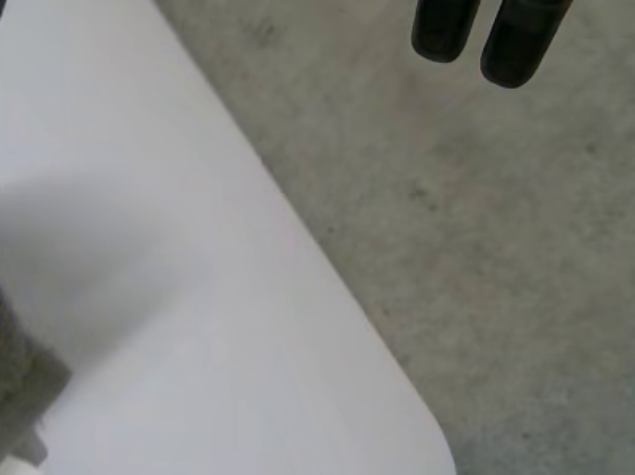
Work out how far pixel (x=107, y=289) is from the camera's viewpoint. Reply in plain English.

The camera sees pixel (x=107, y=289) at a depth of 0.316 meters.

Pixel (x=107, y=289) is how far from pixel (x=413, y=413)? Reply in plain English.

The actual distance between pixel (x=413, y=413) and pixel (x=107, y=289) is close to 0.374 meters.

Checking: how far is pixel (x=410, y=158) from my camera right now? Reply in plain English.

Seen from the camera, pixel (x=410, y=158) lies at a depth of 0.586 meters.

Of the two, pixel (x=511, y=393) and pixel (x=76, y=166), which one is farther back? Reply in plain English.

Comparing how far pixel (x=511, y=393) and pixel (x=76, y=166) are from the camera, the farther is pixel (x=511, y=393).

